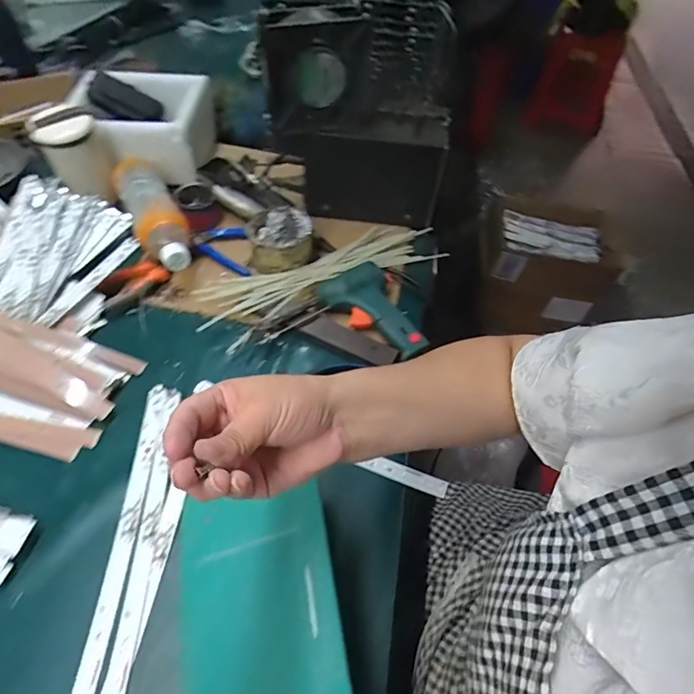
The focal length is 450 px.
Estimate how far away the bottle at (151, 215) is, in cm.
60.6
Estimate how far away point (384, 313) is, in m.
0.539
